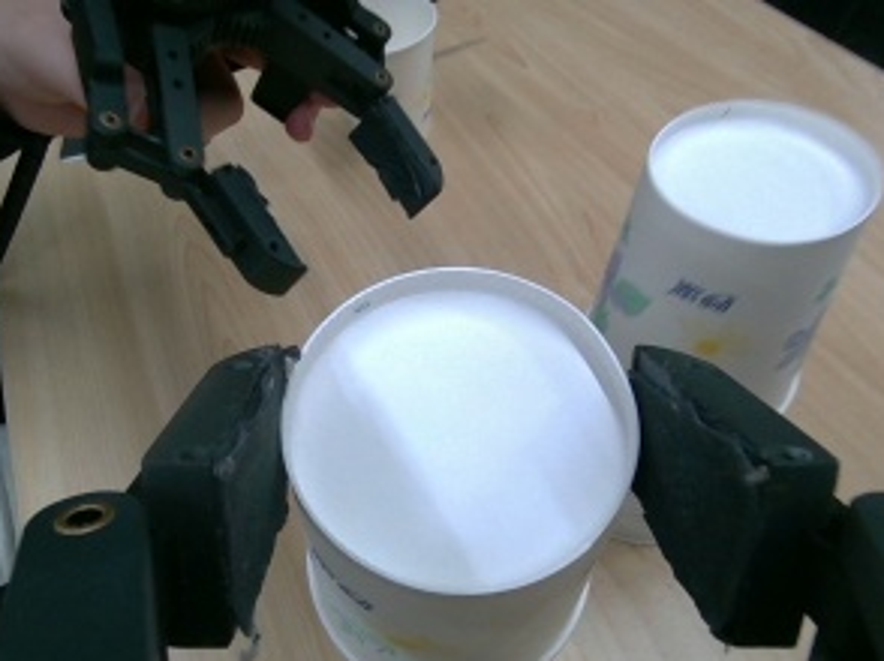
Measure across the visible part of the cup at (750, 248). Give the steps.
Actual span ≈ 5.3 cm
Endpoints: (633, 205), (836, 280)
Apparent span = √((836 − 633)² + (280 − 205)²) = 216 px
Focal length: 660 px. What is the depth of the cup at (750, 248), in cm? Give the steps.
Depth = focal length × actual span ÷ apparent span = 660 × 5.3 ÷ 216 = 16.2 cm
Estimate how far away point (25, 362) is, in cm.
37.9
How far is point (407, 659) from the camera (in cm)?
10.2
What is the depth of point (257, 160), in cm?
46.0
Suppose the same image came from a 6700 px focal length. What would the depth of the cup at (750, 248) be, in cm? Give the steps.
Depth = focal length × actual span ÷ apparent span = 6700 × 5.3 ÷ 216 = 164.4 cm
